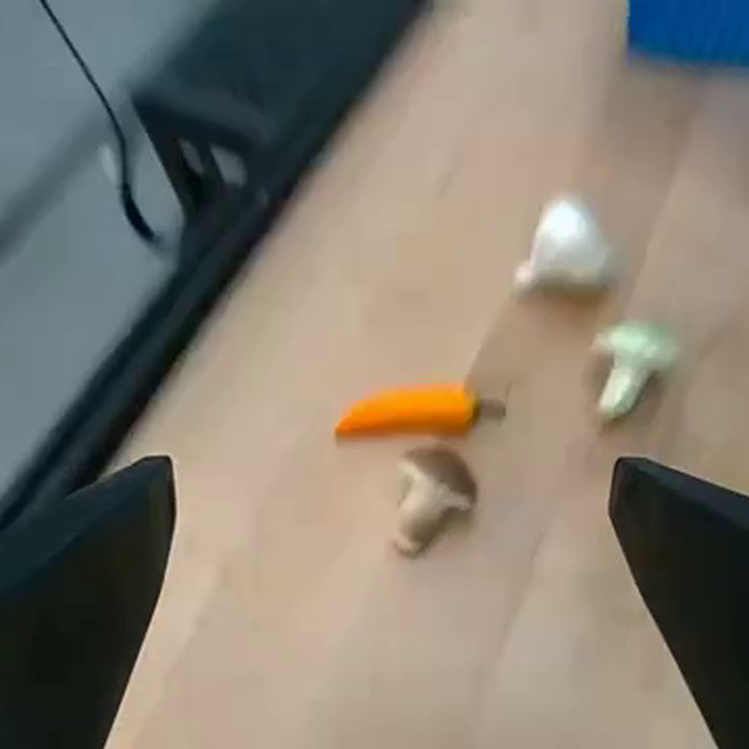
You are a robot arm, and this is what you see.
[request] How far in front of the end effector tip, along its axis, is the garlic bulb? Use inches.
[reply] 6.4 inches
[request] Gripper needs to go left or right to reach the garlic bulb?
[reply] right
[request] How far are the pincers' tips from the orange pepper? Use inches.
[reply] 5.6 inches
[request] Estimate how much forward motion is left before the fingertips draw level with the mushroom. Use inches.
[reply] 4.5 inches
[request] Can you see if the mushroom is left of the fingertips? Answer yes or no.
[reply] no
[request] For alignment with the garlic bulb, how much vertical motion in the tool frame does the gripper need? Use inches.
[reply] up by 0.6 inches
